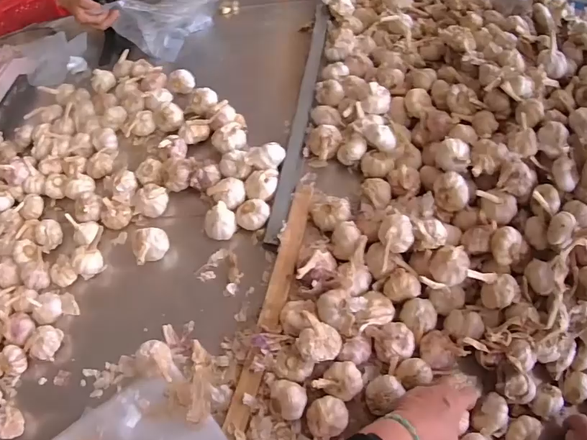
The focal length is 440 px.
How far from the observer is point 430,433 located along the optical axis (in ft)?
1.356

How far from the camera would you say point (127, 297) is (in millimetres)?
644

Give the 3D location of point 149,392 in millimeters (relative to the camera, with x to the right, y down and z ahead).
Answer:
(-188, 237, 546)

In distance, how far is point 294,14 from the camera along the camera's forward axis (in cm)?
92.3

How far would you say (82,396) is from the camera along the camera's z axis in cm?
54.9

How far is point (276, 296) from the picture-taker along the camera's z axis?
0.605 metres

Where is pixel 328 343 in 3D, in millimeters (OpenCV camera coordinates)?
(49, 153, 539)

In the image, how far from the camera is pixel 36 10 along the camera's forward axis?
3.721 feet

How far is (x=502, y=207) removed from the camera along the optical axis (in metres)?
0.577

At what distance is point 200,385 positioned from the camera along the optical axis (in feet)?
1.772

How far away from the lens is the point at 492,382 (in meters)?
0.536
